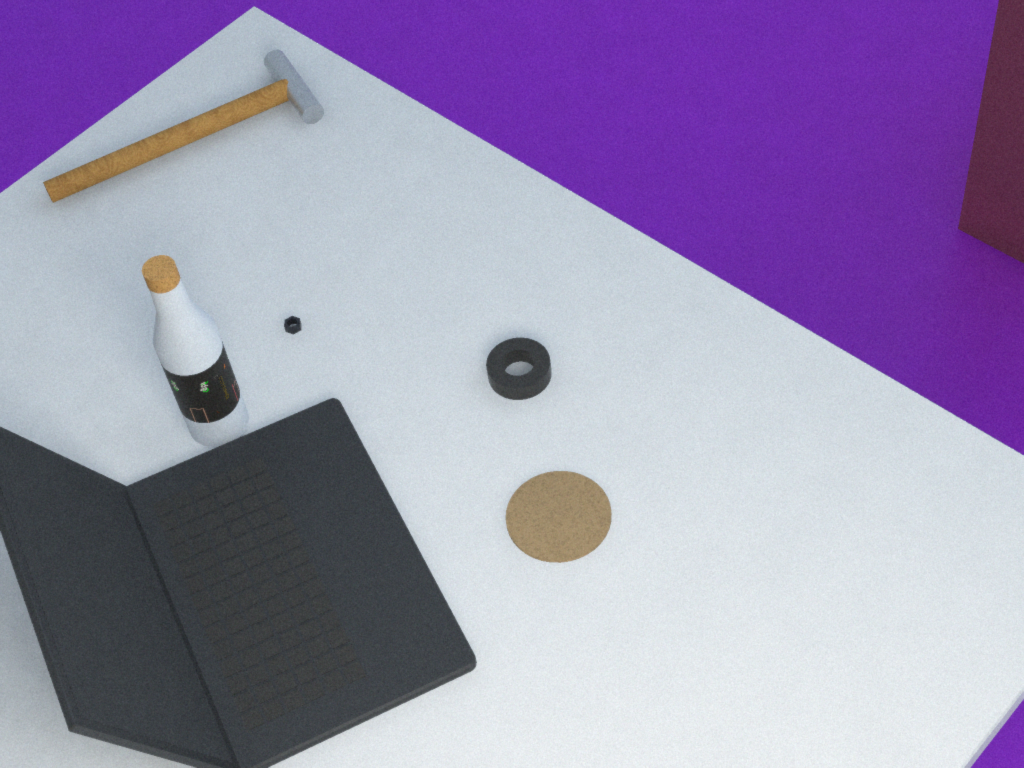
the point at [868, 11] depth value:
3.2 m
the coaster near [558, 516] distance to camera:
1.5 m
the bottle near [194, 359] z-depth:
1.5 m
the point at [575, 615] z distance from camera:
1.5 m
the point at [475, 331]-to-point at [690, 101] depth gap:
1.4 m
